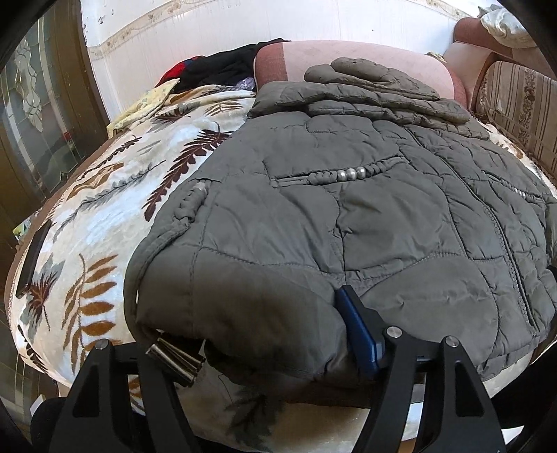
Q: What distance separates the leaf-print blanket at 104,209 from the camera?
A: 226 millimetres
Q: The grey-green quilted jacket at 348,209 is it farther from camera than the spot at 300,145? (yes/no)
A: No
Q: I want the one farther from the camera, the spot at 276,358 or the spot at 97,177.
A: The spot at 97,177
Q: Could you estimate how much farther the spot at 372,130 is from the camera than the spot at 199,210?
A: 116 millimetres
